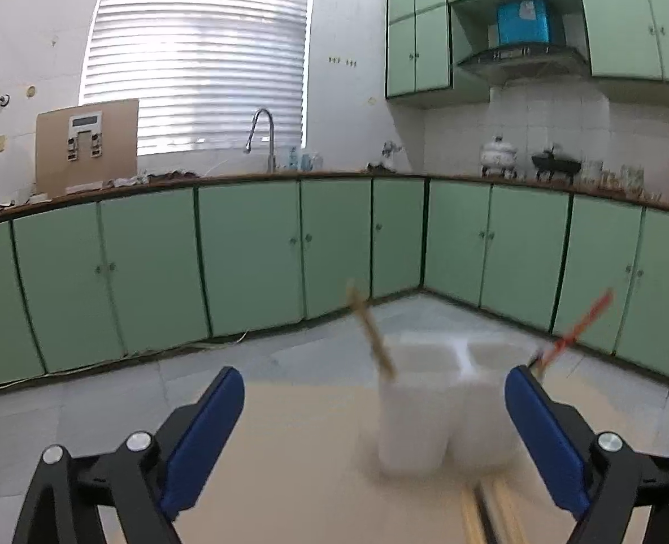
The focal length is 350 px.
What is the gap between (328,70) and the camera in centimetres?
209.7

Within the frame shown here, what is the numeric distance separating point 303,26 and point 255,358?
81.30 inches

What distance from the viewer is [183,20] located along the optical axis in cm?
150.7

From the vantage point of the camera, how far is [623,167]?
1096mm

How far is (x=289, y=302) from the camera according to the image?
1704 mm

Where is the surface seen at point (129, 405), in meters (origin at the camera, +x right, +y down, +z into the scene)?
(-0.797, 0.496, 1.089)

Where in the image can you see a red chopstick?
(580,328)

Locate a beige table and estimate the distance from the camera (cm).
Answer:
(304,517), 24.9 cm

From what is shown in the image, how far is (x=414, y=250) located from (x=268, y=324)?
1032 mm

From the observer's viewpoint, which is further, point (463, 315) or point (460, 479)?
point (463, 315)

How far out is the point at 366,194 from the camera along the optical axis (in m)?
1.834

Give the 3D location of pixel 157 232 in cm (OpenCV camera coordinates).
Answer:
(-73.9, -16.6, 131.0)

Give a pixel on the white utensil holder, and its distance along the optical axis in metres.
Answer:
[443, 409], 0.261 metres

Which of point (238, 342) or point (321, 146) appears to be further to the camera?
point (321, 146)

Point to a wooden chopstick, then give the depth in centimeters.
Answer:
(370, 331), 23.0 centimeters

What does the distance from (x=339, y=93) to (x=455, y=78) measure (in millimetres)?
794

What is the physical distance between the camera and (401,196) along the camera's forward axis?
6.507 feet

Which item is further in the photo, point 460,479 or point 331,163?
point 331,163

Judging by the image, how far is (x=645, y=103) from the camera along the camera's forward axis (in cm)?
114.9

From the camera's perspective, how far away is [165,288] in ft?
4.530

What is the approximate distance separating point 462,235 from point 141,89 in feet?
6.690
